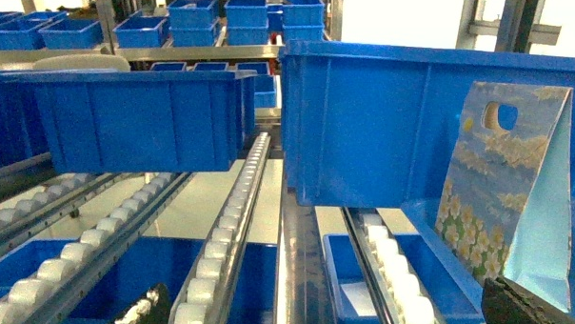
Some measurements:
Tell me which way, left or right, the TCP should go for the flower gift bag. Right
How far ahead along the tool axis is the flower gift bag from the TCP (millimetres)? No need to be exact. 147 mm
